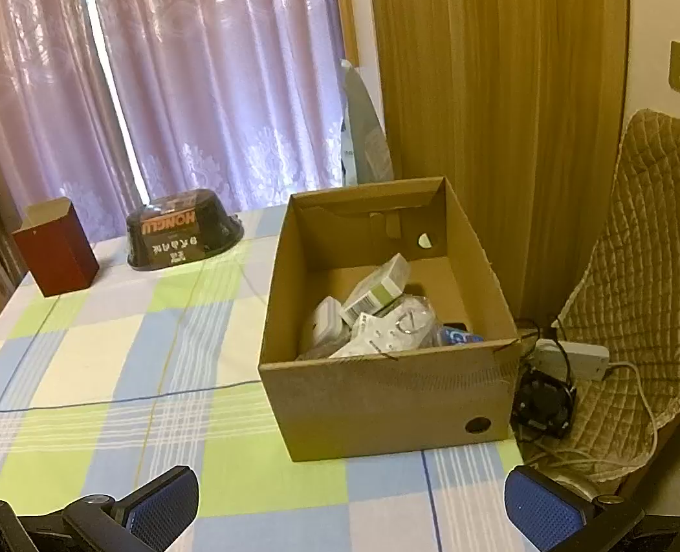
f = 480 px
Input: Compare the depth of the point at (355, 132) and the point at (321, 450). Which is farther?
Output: point at (355, 132)
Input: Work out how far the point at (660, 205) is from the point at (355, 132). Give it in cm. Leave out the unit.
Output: 52.3
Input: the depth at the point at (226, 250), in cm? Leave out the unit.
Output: 80.5
